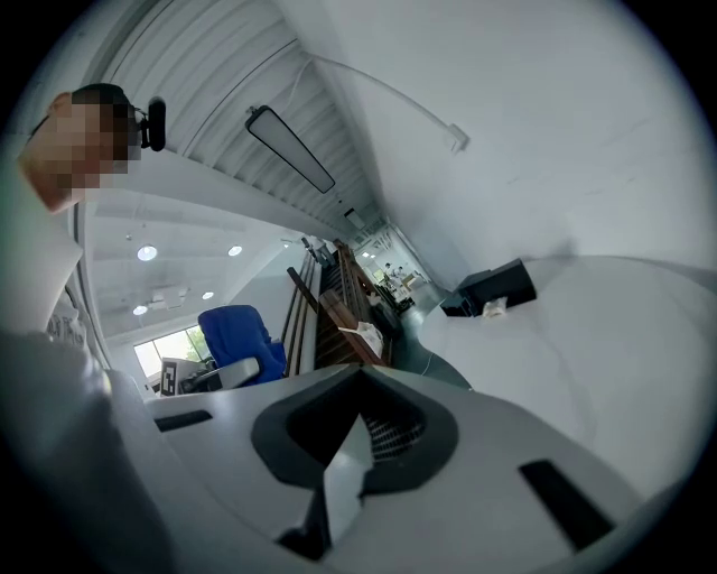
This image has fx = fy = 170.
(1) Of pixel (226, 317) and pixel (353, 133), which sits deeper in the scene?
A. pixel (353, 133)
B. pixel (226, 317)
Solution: A. pixel (353, 133)
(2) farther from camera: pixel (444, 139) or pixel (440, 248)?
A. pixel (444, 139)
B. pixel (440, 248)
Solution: B. pixel (440, 248)
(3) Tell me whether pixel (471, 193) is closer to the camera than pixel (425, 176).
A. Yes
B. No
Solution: A. Yes
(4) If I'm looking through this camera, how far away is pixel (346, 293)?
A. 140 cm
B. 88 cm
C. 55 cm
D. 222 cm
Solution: D. 222 cm
